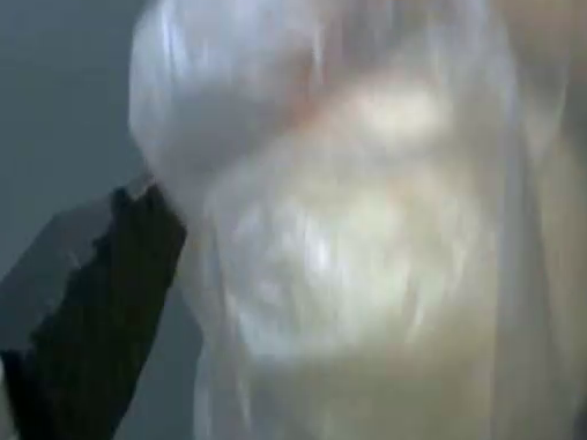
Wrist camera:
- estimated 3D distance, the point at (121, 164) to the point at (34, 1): 80 mm
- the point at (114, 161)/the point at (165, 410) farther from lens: the point at (114, 161)
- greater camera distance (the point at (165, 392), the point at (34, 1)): the point at (34, 1)
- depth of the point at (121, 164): 186 mm
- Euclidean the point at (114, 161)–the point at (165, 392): 64 mm
